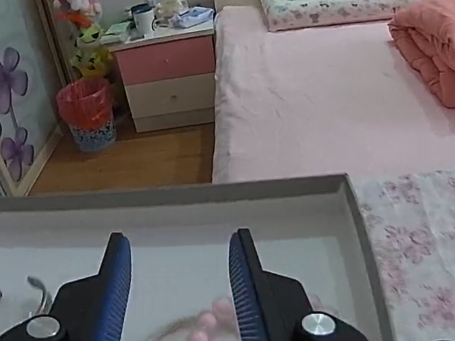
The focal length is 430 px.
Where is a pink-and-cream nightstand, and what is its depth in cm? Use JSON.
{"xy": [167, 71], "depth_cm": 190.6}
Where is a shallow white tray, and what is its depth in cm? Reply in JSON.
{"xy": [307, 229], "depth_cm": 28.1}
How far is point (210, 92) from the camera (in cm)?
192.9
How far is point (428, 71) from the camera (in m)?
1.054
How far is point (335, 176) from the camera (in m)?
0.281
